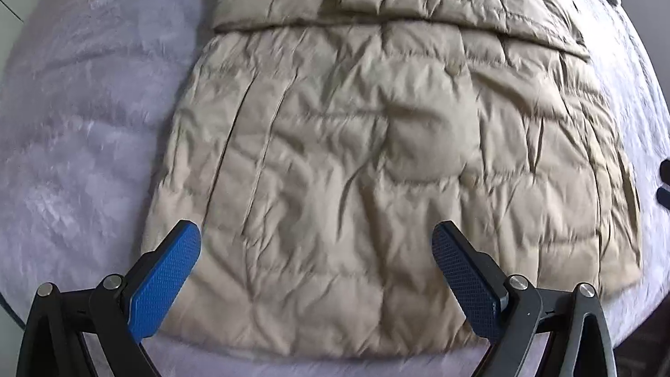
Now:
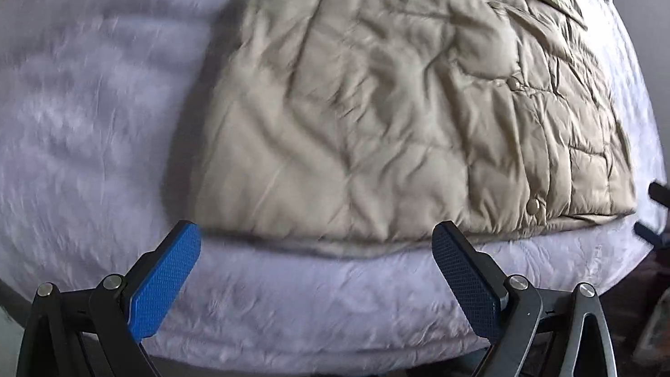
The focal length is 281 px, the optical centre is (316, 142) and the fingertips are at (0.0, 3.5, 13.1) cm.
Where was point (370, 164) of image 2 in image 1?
[271, 294]
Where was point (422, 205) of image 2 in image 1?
[323, 332]
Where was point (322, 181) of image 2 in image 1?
[228, 306]
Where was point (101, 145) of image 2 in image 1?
[85, 243]
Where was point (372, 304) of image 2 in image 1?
out of view
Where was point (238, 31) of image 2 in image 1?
[165, 157]
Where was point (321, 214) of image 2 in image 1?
[228, 331]
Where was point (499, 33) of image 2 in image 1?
[449, 118]
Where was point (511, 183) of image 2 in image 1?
[435, 312]
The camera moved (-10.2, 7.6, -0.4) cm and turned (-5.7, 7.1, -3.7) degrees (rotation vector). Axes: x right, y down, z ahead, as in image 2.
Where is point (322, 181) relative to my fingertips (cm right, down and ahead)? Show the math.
Same point in image 1: (228, 306)
Lens distortion: too large to triangulate
Estimated depth ≈ 18.7 cm
Right of the camera = (x - centre x) * depth / focal length = (322 - 316) * 18.7 / 281 = 0.4 cm
Down from the camera = (y - centre y) * depth / focal length = (181 - 142) * 18.7 / 281 = 2.6 cm
From the fingertips = (right, down, depth) - fingertips = (0.4, 2.6, 18.7) - (0.0, 3.5, 13.1) = (0.4, -0.9, 5.6) cm
Between the fingers? no
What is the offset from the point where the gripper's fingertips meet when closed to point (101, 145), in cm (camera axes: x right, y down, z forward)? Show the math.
Same point in image 1: (85, 243)
Lens distortion: too large to triangulate
Estimated depth ≈ 20.5 cm
Right of the camera ≈ -20.2 cm
Down from the camera ≈ 0.3 cm
From the fingertips = (right, down, depth) - fingertips = (-20.2, 0.3, 20.5) - (0.0, 3.5, 13.1) = (-20.2, -3.2, 7.4) cm
Between the fingers? no
